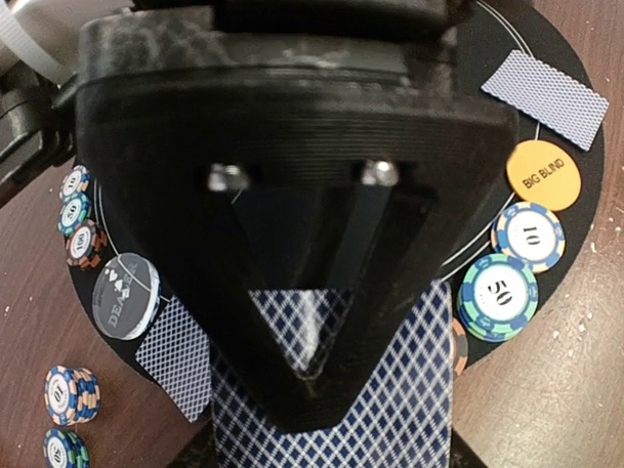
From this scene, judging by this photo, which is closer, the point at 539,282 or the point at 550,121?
the point at 539,282

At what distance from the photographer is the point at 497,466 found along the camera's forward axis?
125mm

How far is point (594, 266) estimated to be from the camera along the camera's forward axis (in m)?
0.147

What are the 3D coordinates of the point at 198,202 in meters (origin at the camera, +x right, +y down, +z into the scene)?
(-0.015, -0.004, 0.044)

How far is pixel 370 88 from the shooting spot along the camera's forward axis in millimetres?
41

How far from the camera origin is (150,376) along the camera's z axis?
0.621ft

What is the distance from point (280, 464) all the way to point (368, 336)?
0.122 feet

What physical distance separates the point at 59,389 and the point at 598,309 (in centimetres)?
34.0

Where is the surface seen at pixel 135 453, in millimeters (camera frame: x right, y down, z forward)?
(-117, 141, 174)

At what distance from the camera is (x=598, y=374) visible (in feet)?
0.412

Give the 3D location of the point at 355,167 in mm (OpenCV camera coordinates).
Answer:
(6, -9, 45)

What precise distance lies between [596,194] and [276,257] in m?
0.200

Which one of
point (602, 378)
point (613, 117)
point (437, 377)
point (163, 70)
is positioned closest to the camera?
point (163, 70)

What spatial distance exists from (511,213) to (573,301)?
0.060 meters

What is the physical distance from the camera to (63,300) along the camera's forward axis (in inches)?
9.39

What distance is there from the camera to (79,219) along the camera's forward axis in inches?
9.85

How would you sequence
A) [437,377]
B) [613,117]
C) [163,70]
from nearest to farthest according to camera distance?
[163,70] < [437,377] < [613,117]

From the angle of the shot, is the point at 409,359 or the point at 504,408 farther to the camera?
the point at 504,408

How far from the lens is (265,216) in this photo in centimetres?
21.0

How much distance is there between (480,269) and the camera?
0.507 feet

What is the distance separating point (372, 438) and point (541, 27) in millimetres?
333

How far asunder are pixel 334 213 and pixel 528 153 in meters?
0.144

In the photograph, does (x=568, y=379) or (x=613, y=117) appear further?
(x=613, y=117)
